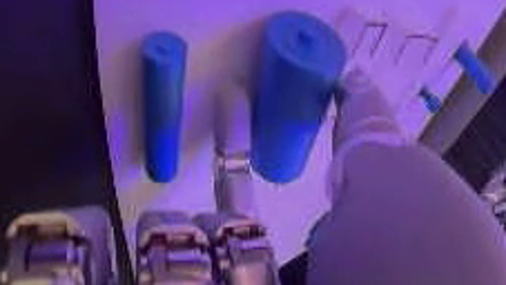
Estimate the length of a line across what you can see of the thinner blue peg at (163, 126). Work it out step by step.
Actual span ≈ 4.6 cm
Opposite edges: (163, 32), (163, 181)
Apparent span = 181 − 32 = 149 px
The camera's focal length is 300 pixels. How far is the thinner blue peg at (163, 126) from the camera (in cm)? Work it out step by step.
Depth = focal length × actual span ÷ apparent span = 300 × 4.6 ÷ 149 = 9.3 cm
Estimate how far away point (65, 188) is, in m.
0.10
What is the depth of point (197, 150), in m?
0.14
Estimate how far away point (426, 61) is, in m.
0.22
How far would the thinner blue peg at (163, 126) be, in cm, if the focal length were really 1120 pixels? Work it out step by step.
Depth = focal length × actual span ÷ apparent span = 1120 × 4.6 ÷ 149 = 34.6 cm
